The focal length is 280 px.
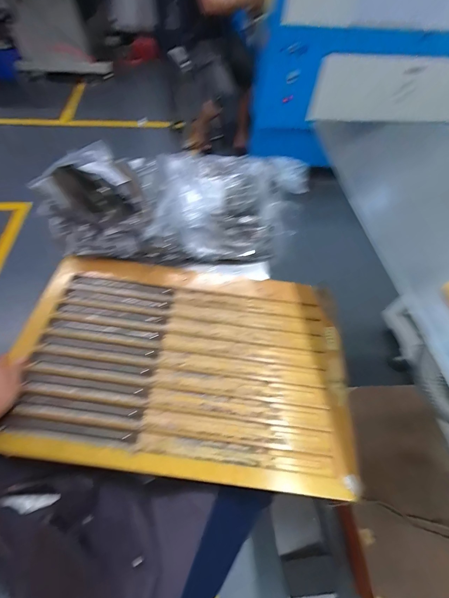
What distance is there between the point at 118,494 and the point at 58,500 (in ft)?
0.371

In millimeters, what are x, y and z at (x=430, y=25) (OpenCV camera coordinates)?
(1017, -1358, 1391)

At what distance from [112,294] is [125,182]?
267mm

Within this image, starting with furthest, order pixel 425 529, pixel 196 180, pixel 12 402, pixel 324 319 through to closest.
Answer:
pixel 425 529
pixel 196 180
pixel 324 319
pixel 12 402

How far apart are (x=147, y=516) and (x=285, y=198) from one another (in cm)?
80.1

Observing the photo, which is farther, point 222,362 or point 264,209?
point 264,209

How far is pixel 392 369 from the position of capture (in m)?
1.284

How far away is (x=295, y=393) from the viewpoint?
56.4 cm

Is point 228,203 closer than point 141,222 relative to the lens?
No

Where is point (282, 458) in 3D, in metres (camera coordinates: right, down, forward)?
(0.103, 0.286, 0.498)

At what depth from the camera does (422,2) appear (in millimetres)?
1332

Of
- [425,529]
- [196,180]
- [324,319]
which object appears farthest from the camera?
[425,529]

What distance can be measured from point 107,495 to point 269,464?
27.8 cm

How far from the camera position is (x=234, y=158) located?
801 millimetres

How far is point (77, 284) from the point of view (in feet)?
2.217

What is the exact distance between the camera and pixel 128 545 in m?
0.408

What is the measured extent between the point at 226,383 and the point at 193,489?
187 millimetres

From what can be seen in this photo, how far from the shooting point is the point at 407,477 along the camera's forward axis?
0.912 metres

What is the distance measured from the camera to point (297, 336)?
63.4 cm

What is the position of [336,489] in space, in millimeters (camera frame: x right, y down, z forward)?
(188, 321, 470)

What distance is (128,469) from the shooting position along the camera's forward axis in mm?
476

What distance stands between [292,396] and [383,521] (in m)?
0.637

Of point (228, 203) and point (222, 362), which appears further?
point (228, 203)
